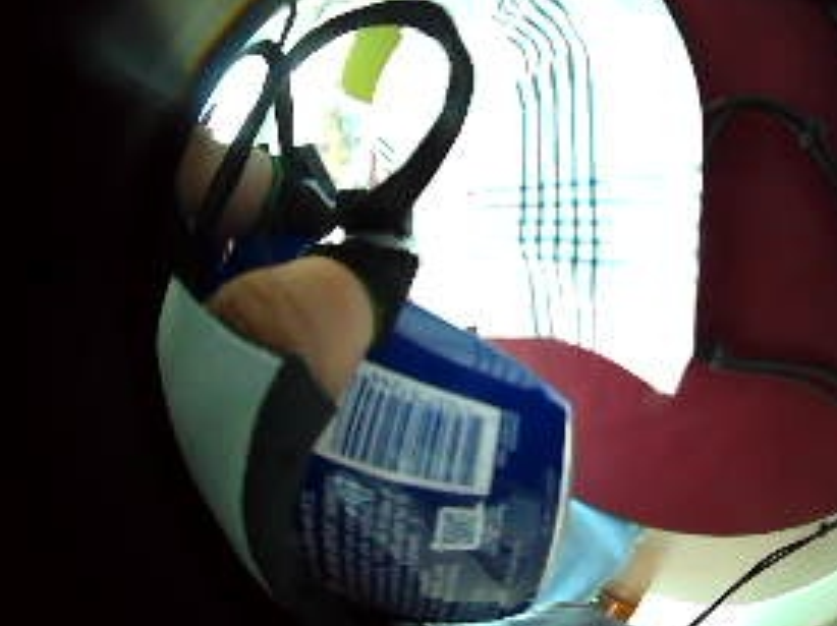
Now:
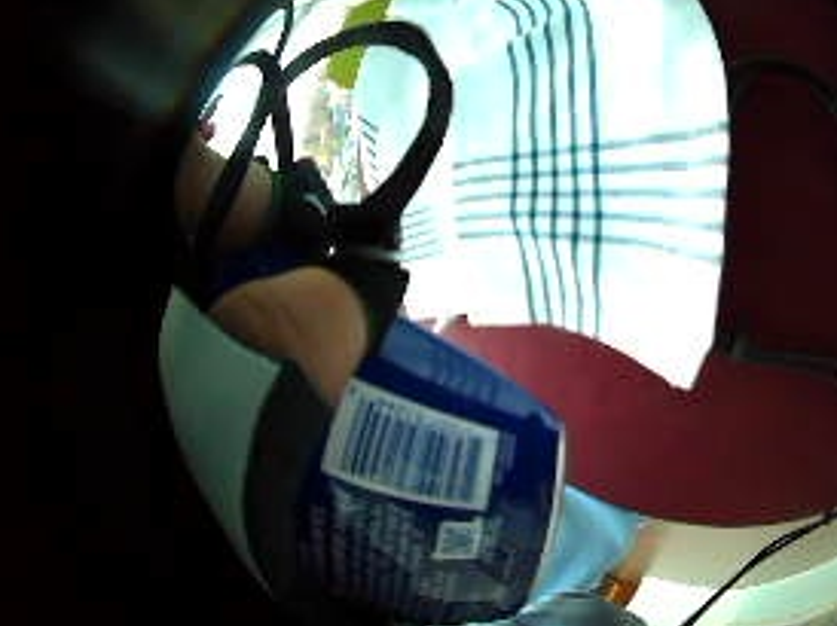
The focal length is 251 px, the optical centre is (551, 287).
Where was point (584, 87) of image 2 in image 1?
[584, 127]
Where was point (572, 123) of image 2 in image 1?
[573, 161]
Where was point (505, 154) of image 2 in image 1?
[514, 185]
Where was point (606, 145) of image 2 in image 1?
[602, 180]
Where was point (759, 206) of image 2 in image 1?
[732, 233]
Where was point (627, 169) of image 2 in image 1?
[620, 202]
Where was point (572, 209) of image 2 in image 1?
[572, 235]
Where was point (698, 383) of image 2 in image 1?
[682, 391]
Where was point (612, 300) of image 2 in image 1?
[607, 317]
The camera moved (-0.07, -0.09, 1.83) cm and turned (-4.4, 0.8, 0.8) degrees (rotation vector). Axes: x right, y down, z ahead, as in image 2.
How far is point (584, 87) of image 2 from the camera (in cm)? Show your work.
In image 1: (584, 127)
Lens distortion: too large to triangulate
Depth by eye ≈ 9.7 cm
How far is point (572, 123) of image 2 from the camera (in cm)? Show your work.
In image 1: (573, 161)
Lens distortion: too large to triangulate
Depth by eye ≈ 11.1 cm
